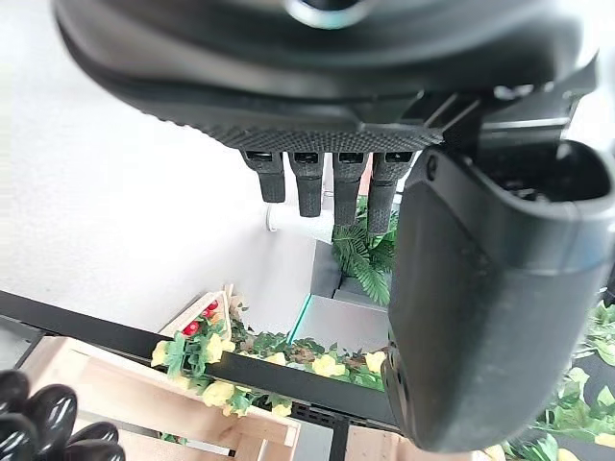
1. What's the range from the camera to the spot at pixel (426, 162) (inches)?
Relative to the camera, the spot at pixel (426, 162) sits at a depth of 2.6 in.
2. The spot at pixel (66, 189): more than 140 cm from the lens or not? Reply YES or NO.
NO
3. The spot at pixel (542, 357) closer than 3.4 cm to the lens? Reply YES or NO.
NO
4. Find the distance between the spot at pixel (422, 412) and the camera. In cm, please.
The camera is separated from the spot at pixel (422, 412) by 7.5 cm.
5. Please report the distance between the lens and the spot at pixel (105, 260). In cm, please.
The z-distance from the camera to the spot at pixel (105, 260) is 75.1 cm.
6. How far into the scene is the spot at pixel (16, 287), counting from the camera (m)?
The spot at pixel (16, 287) appears at a camera distance of 0.557 m.
